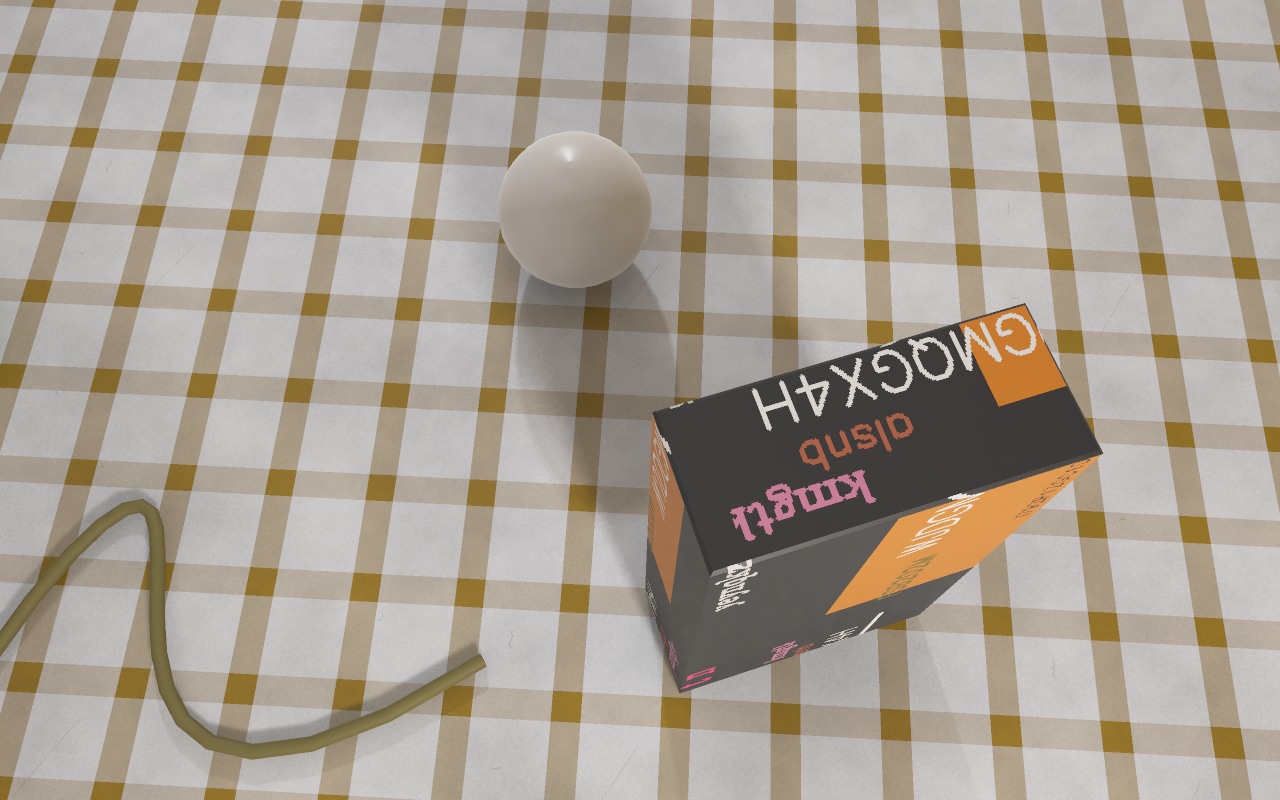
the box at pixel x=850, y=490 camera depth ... 21.8 cm.
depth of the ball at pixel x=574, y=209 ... 37.0 cm.
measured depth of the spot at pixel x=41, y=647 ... 36.2 cm.
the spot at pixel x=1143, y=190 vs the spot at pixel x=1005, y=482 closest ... The spot at pixel x=1005, y=482.
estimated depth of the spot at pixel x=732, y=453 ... 22.1 cm.
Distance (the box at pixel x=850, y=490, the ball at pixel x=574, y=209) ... 18.5 cm.
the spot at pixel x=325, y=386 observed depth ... 40.1 cm.
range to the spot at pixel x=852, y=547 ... 22.9 cm.
